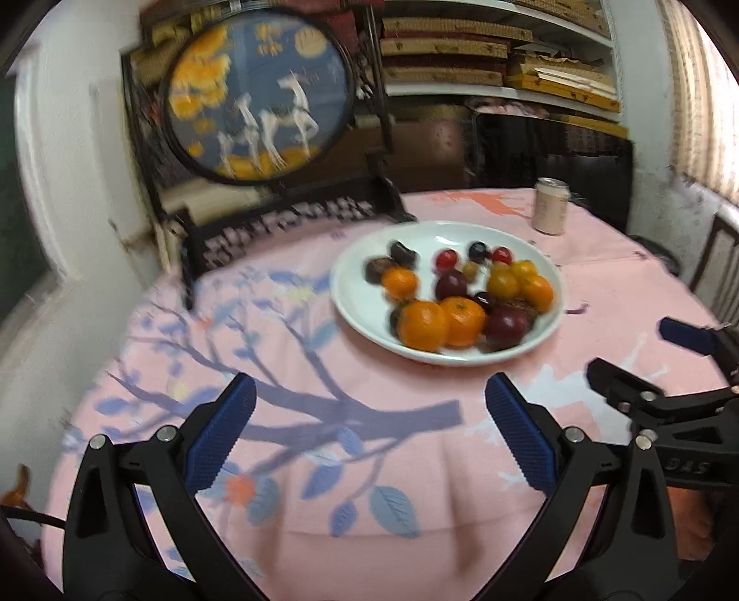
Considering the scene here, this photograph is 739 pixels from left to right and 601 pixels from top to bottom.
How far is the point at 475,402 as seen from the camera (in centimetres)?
20.1

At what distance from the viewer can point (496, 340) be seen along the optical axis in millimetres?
209

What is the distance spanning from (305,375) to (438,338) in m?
0.121

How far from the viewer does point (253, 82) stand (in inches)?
11.81

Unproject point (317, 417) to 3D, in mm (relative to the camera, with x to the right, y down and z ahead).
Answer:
(-41, 98, 207)

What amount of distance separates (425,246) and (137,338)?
432 millimetres

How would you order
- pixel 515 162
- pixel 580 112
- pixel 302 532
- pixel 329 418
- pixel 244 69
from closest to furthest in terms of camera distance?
pixel 302 532
pixel 329 418
pixel 244 69
pixel 580 112
pixel 515 162

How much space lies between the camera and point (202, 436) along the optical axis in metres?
0.066

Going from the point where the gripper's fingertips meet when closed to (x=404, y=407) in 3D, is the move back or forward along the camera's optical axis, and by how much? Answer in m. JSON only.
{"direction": "forward", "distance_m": 0.077}

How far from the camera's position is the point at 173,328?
1.055ft

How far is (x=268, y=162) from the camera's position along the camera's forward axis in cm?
37.5

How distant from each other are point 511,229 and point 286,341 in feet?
1.292

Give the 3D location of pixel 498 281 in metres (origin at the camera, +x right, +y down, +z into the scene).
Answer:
(0.129, -0.012, 0.264)

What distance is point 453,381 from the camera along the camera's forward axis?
0.221 meters

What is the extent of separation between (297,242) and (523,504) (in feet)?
1.534

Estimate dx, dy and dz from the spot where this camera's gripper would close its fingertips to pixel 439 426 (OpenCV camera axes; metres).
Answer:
(0.052, 0.063, 0.059)

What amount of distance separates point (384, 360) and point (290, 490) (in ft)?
0.446

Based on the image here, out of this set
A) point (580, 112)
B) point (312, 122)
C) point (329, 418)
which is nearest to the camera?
point (329, 418)

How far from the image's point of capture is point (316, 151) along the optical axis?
0.404 meters

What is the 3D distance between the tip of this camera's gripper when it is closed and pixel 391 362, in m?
0.118

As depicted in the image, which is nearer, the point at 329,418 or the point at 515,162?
the point at 329,418

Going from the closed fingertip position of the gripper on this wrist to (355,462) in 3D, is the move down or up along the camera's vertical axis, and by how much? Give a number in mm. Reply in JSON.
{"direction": "down", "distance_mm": 83}

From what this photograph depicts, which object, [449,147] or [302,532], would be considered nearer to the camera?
[302,532]

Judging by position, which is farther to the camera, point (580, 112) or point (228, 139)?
point (580, 112)

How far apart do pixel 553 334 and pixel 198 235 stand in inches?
19.20

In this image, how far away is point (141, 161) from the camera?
274mm

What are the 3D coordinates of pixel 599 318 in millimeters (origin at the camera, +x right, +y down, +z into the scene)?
(263, 28, 246)
